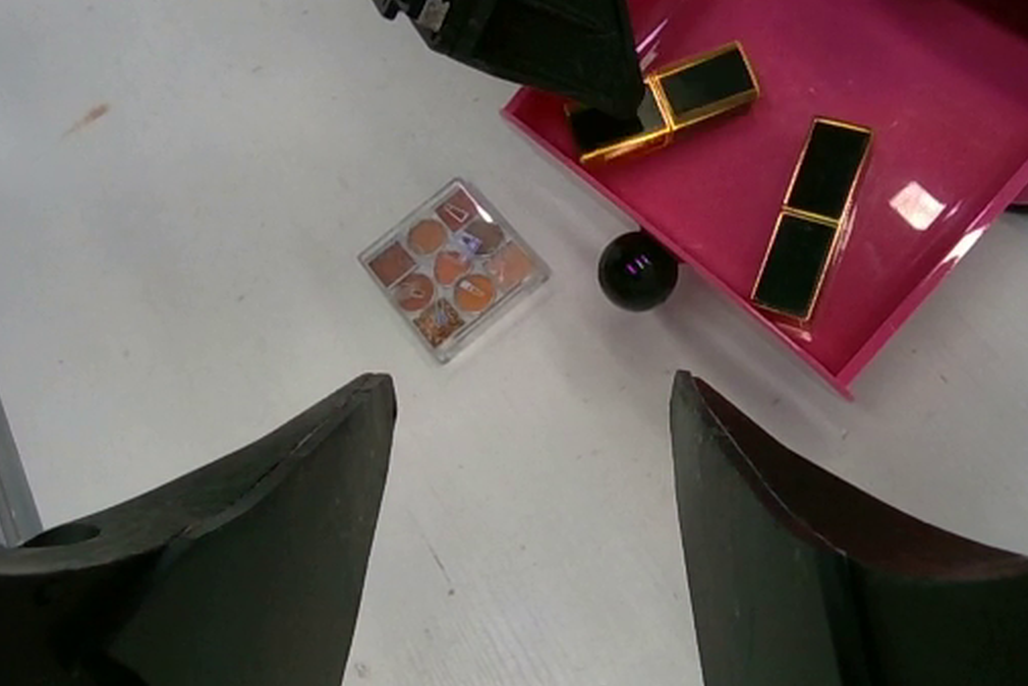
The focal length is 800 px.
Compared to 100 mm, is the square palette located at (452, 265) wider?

No

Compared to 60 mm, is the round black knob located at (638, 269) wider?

No

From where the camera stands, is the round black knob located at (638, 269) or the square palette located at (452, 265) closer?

The round black knob.

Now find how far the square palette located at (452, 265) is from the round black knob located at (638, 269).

About 121 mm.

